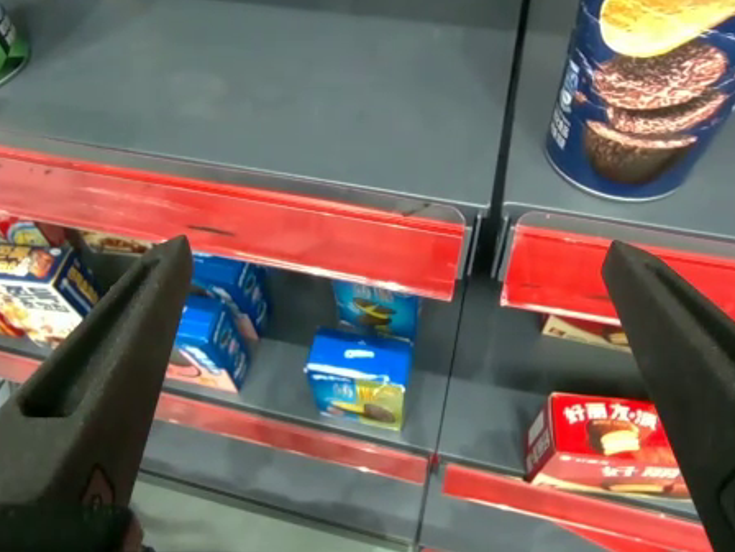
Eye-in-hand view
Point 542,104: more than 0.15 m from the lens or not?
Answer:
Yep
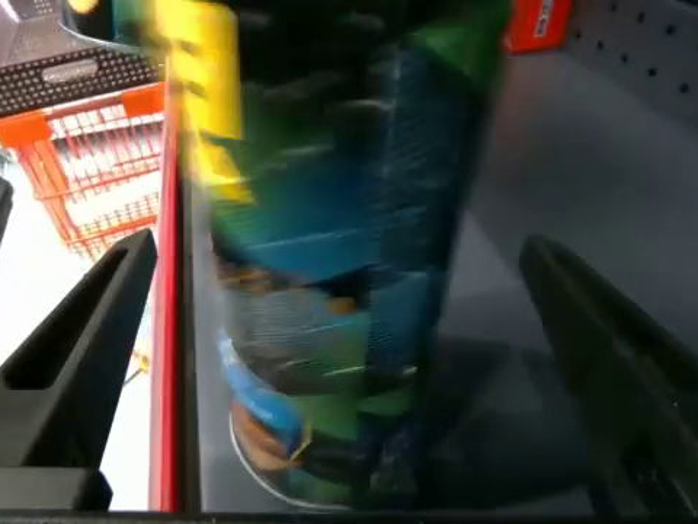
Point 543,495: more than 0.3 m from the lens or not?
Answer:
Nope
